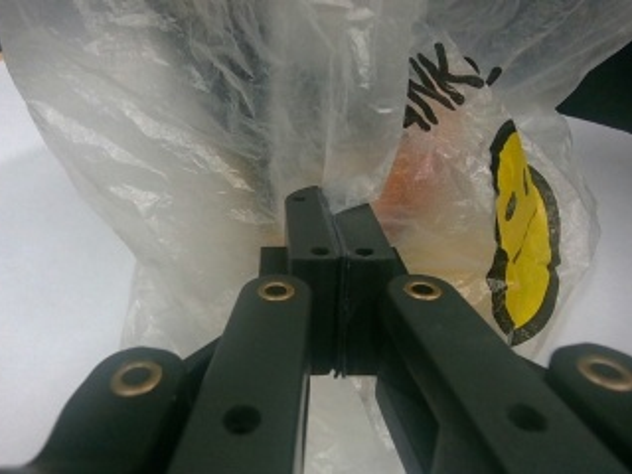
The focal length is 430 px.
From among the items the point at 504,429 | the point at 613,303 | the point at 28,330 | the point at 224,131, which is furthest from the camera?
the point at 613,303

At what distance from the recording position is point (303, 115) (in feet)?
0.432

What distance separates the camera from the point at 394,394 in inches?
3.12

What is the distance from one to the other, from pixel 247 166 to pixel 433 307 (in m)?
0.098

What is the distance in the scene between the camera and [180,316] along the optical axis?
18.4 centimetres

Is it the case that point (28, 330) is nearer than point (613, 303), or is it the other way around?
point (28, 330)

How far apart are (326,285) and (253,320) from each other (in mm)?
21

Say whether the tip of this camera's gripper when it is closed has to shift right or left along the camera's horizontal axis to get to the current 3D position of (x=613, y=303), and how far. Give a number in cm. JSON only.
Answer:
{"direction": "right", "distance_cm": 15.8}

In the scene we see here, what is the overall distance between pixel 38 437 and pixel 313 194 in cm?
12.9

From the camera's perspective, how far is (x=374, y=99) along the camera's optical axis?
12.1cm

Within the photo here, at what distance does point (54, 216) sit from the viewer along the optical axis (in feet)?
0.730

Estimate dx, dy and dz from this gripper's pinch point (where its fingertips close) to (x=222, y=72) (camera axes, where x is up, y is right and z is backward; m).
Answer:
(0.060, -0.035, -0.025)

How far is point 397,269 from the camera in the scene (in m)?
0.092

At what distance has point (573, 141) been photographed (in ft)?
1.268

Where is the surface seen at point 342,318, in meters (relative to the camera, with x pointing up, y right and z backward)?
(-0.017, 0.005, -0.089)

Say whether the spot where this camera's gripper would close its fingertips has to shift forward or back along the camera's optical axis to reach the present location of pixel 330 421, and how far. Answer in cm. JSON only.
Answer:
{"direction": "forward", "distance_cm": 5.2}

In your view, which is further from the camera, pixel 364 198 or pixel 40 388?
pixel 40 388

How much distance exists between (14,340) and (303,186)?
0.137 metres

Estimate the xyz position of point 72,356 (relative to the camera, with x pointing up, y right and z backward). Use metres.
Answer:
(-0.049, -0.099, -0.168)

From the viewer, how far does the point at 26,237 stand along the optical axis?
0.208 metres

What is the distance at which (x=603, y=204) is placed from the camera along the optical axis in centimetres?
31.7

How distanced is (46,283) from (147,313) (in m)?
0.052

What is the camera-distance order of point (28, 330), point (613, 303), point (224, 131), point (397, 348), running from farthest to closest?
point (613, 303), point (28, 330), point (224, 131), point (397, 348)

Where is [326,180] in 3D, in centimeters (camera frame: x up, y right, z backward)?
(1.7, 0.3, -12.8)

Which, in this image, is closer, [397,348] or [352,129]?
[397,348]

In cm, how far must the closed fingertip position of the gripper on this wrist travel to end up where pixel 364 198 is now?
2.3
